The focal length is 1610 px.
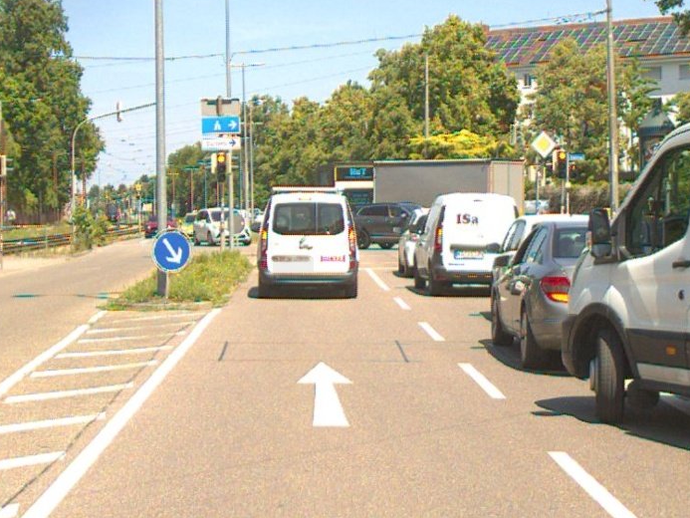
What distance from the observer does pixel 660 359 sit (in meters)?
11.4

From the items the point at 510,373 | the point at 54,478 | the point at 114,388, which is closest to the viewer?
the point at 54,478

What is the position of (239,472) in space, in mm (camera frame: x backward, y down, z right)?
(-9508, 1199, -625)

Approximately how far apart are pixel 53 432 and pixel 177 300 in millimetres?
14165

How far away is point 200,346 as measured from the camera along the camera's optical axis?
59.7 feet

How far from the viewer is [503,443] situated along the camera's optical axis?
1081cm

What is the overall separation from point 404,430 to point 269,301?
16.0m

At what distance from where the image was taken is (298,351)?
17653 millimetres

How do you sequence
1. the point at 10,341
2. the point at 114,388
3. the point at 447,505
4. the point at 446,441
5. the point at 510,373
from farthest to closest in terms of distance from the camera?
the point at 10,341, the point at 510,373, the point at 114,388, the point at 446,441, the point at 447,505

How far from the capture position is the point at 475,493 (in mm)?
8824

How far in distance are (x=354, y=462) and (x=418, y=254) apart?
22.1 meters

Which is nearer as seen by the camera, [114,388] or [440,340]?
[114,388]

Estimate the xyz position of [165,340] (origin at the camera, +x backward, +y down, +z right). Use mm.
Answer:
(-18978, 916, -2116)

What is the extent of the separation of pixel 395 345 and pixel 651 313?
7.61 m

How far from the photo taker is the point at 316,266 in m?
27.7

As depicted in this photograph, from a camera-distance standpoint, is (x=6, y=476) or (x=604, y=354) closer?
(x=6, y=476)

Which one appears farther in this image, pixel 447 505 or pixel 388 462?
pixel 388 462

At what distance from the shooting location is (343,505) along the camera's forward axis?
844cm

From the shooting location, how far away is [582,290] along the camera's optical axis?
12508mm

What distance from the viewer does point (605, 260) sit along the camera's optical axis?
12.1 m

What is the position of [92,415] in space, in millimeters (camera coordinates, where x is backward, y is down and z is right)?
(-12021, 1115, -1889)

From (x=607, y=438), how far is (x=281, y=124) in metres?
39.0

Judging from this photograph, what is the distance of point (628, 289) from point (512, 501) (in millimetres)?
3565
